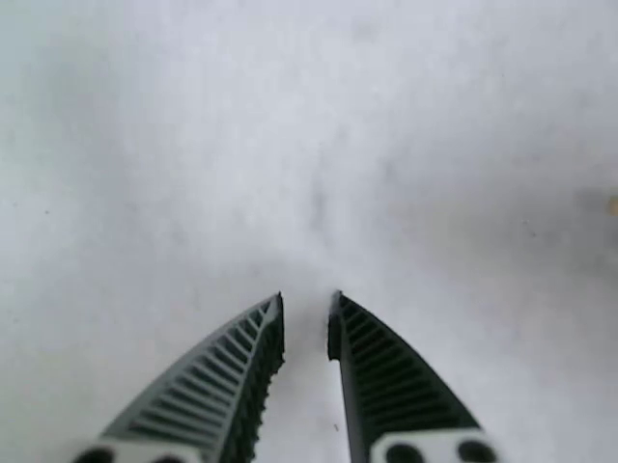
I want the one farther from the camera, the spot at pixel column 54, row 360 or the spot at pixel column 394, row 292.
Answer: The spot at pixel column 54, row 360 is further away.
From the spot at pixel column 301, row 115, how far is the spot at pixel column 54, row 360?
Answer: My estimate is 11.7 centimetres.
Work out whether the spot at pixel column 263, row 368 or the spot at pixel column 301, row 115 is the more distant one.
Answer: That's the spot at pixel column 301, row 115.
Q: distance between the spot at pixel column 144, row 415 and the spot at pixel column 172, row 403?
Answer: Around 0.5 centimetres, point to point.
camera to the spot at pixel column 144, row 415 distance pls
Answer: 8.0 centimetres or so.
From the camera's point of view, is the spot at pixel column 251, row 194 or the spot at pixel column 172, row 403 farther away?
Answer: The spot at pixel column 251, row 194 is the more distant one.
